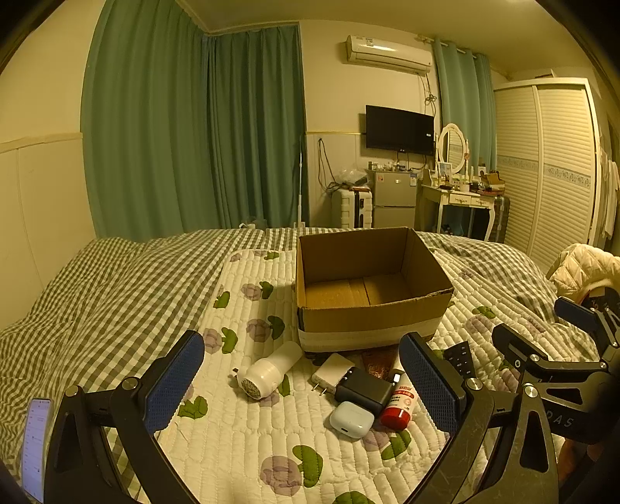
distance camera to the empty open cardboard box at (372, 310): 11 in
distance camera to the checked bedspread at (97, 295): 14 in
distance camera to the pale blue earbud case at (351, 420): 9 in
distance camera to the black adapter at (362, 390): 10 in
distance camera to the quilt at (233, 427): 9 in
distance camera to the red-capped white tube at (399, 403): 9 in
